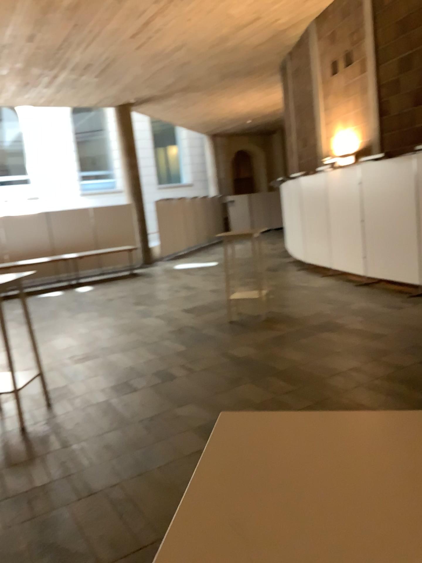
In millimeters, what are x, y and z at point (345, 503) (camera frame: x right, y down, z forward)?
(173, 292, 604)

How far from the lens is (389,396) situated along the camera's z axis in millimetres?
3537

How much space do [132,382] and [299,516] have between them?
3.96 meters

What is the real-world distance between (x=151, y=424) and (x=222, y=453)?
9.74 ft

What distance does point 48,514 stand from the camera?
2.57 m

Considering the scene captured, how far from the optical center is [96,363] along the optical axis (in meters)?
4.95

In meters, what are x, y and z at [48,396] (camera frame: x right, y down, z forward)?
(-1.45, 1.08, 4.23)

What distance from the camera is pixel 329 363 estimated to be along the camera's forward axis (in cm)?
430

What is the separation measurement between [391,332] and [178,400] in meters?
2.37

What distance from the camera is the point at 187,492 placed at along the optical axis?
659 millimetres

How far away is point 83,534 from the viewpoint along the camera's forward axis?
2.38m

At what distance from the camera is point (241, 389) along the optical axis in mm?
4008

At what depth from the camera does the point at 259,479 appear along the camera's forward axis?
2.22 ft

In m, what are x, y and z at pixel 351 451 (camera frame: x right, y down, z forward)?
(0.22, 0.27, 0.72)

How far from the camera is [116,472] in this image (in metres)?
2.93

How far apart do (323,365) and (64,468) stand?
2357 mm
